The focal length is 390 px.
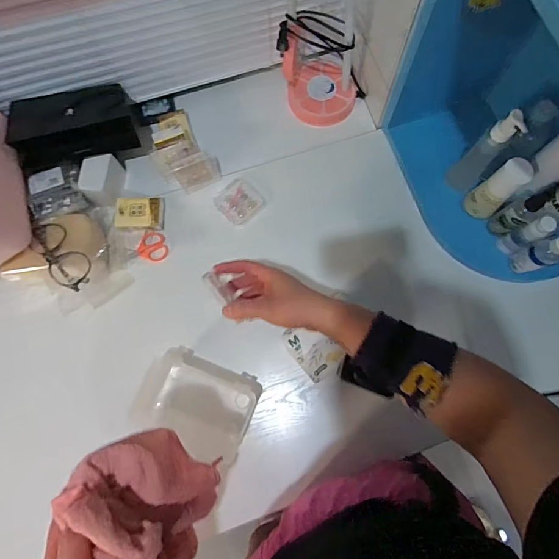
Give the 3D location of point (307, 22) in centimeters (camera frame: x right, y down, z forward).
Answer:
(4.7, -41.9, 59.6)

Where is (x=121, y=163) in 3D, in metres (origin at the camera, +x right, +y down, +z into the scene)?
(-0.282, -0.212, 0.710)

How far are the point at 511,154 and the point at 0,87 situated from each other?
0.802 metres

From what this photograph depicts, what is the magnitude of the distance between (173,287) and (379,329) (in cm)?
39.9

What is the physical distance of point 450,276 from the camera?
632 mm

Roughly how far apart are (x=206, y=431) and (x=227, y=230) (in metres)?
0.325

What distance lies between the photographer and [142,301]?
0.683 m

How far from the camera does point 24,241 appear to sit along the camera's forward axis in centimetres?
60.7

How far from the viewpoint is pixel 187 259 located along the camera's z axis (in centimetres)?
69.2

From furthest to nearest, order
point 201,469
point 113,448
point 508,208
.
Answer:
point 508,208
point 201,469
point 113,448

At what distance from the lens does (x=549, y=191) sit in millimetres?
534

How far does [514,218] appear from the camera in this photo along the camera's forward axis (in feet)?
1.886

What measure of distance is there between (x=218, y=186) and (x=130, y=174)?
16.5 centimetres

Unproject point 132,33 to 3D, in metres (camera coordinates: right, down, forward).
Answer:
(-0.233, -0.395, 0.611)

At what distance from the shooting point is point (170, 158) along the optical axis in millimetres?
682

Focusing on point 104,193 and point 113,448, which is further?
point 104,193

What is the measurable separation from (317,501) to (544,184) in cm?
53.8

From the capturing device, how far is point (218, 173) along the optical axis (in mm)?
706

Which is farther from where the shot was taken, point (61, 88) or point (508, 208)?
point (61, 88)

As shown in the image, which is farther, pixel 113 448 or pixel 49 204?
pixel 49 204

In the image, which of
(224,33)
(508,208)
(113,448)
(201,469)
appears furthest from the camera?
(224,33)

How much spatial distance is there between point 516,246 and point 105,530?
623 millimetres

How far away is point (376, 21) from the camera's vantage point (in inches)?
22.94
